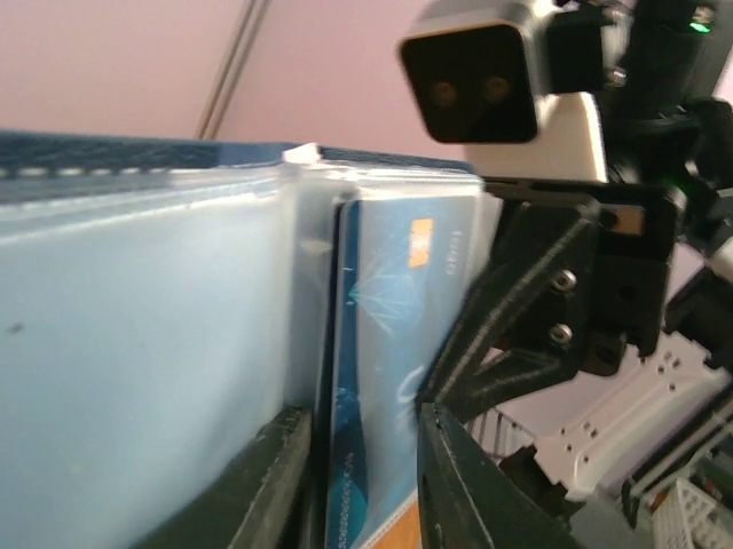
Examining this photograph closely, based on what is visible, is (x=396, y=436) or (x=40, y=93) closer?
(x=396, y=436)

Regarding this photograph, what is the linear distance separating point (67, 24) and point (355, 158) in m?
0.65

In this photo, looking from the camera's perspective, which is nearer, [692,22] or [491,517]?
[491,517]

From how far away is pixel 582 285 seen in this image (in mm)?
145

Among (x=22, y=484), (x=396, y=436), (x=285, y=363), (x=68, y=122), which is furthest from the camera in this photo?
(x=68, y=122)

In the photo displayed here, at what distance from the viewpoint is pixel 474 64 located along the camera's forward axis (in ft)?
0.43

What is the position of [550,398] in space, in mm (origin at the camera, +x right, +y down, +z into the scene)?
(333, 227, 792)

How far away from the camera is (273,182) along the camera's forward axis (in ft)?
0.24

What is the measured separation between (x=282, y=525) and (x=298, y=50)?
84.3 centimetres

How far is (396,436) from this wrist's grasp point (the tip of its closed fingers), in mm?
16

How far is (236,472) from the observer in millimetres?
65

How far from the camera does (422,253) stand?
0.335 feet

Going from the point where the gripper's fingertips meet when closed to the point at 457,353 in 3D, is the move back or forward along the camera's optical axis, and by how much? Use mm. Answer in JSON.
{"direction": "forward", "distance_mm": 24}

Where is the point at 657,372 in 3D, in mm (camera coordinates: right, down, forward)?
(288, 99, 434)

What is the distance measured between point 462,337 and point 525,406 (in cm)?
77.6

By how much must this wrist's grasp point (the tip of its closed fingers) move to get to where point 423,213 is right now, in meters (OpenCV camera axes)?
(0.013, -0.047, 0.004)

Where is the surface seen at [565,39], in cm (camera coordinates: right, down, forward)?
(5.6, -6.4, 12.3)

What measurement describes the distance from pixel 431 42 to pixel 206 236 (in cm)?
10.4

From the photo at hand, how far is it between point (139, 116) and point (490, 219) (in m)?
0.76

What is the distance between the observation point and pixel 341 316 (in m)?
0.08

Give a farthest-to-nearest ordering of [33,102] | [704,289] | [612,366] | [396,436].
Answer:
[33,102] → [704,289] → [612,366] → [396,436]

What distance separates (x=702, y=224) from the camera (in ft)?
0.73

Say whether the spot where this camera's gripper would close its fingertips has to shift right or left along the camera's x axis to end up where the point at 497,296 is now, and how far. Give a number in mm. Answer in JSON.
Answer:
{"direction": "right", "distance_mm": 37}

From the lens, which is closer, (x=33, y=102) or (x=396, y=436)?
(x=396, y=436)

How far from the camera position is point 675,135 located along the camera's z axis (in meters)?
0.20

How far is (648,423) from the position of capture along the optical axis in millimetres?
430
